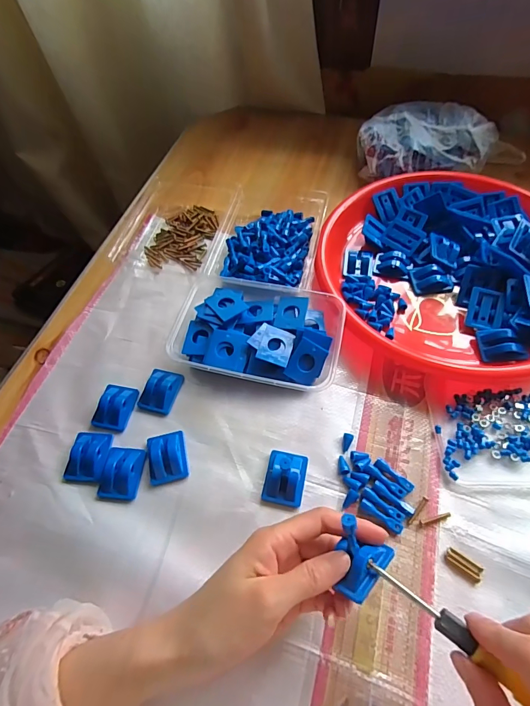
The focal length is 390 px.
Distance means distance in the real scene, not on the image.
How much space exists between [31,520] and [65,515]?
29 mm

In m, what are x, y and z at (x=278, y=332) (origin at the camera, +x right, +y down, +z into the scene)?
(0.014, -0.021, 0.395)

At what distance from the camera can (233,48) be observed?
626mm

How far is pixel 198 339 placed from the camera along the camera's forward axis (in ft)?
1.326

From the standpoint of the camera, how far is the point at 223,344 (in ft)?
1.285

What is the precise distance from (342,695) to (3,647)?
21.9 centimetres

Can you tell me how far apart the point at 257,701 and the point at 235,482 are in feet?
0.483

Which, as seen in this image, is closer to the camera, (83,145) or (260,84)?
(260,84)

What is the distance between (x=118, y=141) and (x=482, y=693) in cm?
94.7

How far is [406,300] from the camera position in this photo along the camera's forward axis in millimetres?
445

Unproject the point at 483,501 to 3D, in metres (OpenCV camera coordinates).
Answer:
(0.184, 0.125, 0.330)

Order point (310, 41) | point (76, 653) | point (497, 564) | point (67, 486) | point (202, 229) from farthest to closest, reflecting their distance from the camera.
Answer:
point (310, 41)
point (202, 229)
point (67, 486)
point (497, 564)
point (76, 653)

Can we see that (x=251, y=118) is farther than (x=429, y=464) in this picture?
Yes

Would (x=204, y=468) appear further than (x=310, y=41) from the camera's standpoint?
No

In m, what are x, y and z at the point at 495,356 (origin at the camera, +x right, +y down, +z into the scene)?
(0.233, 0.004, 0.393)

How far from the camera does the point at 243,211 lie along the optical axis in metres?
0.537

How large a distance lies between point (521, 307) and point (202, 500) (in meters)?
0.366

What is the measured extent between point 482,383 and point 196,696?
0.346 m

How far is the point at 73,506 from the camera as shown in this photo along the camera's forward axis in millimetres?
342

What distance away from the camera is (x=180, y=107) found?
2.459 ft

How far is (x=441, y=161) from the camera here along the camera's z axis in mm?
524

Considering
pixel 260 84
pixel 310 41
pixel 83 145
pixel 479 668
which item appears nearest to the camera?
pixel 479 668

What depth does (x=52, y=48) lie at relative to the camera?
655mm
